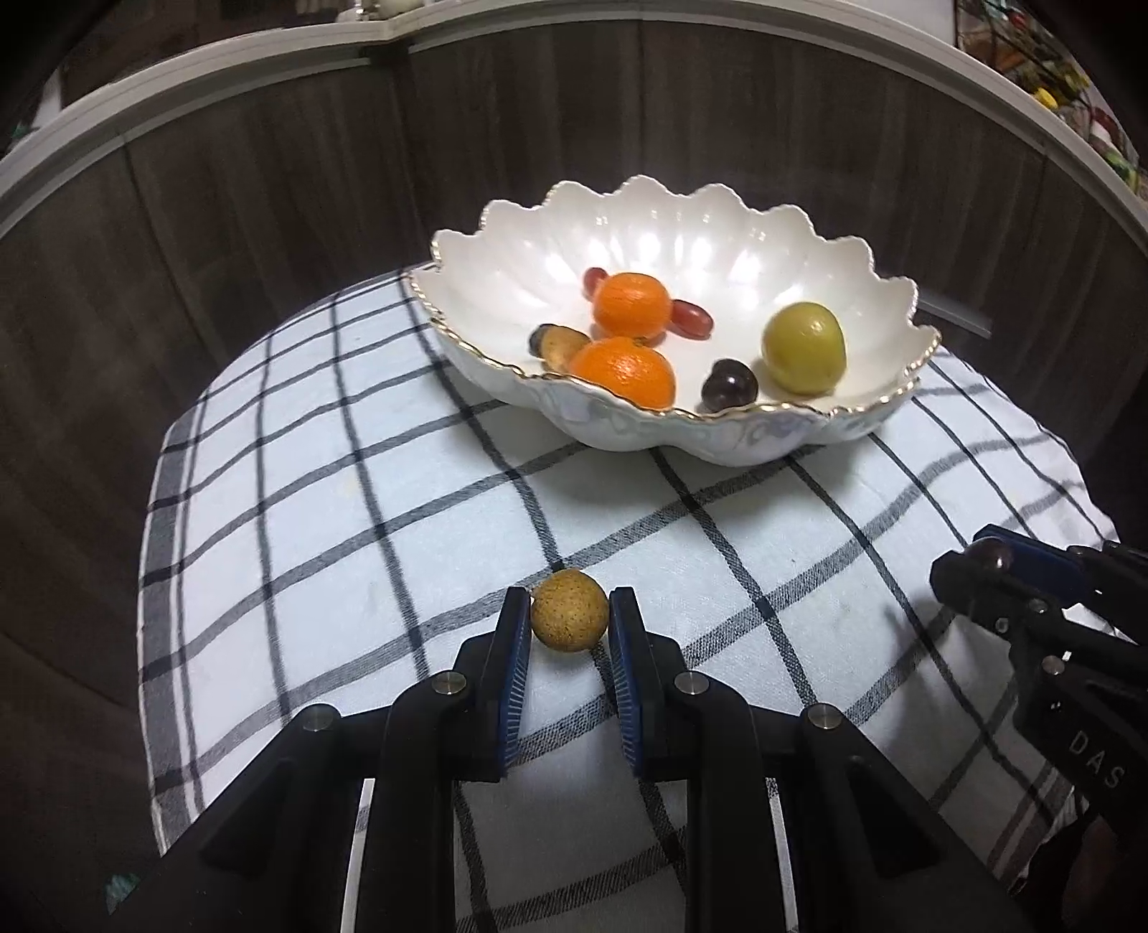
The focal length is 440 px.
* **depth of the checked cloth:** 174 mm.
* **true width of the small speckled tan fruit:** 21 mm.
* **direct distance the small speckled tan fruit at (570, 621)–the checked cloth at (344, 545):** 117 mm.
